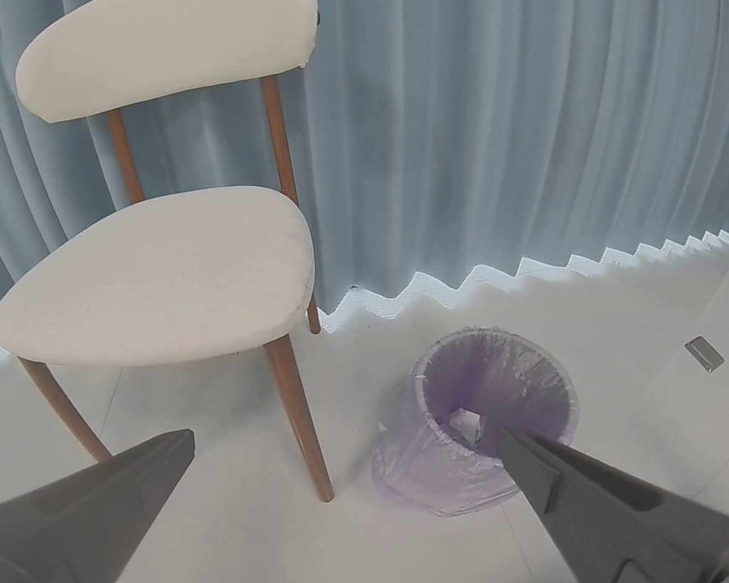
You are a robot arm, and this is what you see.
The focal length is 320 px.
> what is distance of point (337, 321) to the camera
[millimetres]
It's about 948 millimetres away.
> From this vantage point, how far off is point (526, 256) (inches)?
It's 42.5 inches away.
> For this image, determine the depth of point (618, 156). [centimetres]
That's 82.8 centimetres.
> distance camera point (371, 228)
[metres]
Around 0.825 metres.
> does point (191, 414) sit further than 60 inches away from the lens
no
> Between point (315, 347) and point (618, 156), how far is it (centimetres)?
Approximately 109.6 centimetres.
